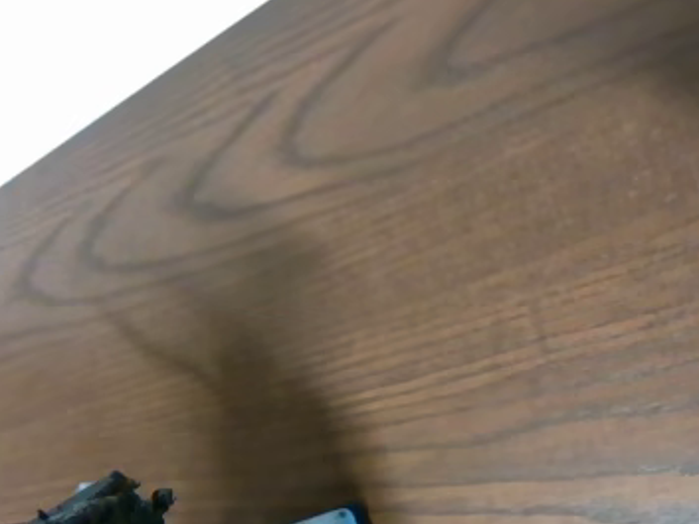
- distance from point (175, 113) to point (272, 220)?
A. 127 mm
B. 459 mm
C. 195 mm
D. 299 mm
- A
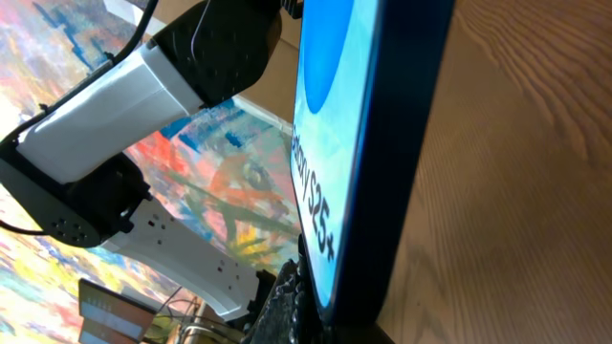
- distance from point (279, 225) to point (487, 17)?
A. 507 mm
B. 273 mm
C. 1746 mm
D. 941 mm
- D
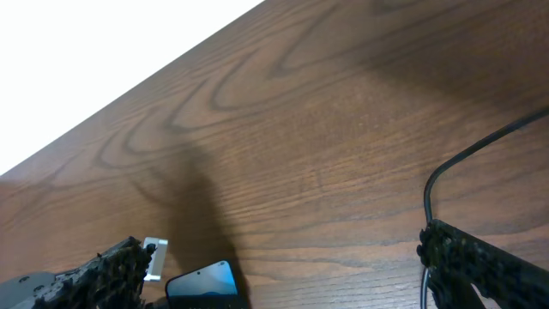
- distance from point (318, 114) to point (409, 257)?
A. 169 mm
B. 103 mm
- A
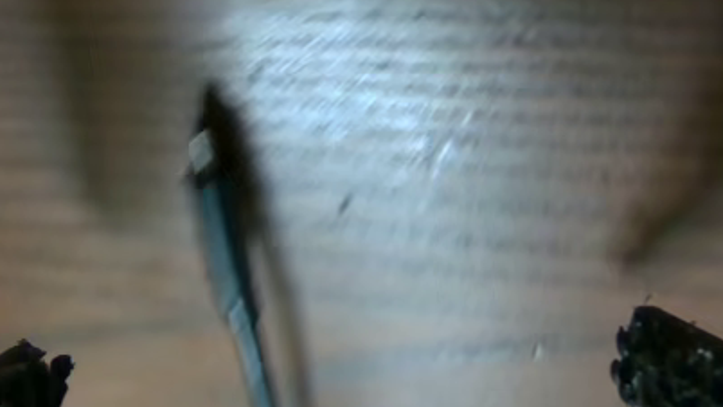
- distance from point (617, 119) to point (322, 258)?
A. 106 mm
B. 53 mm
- B
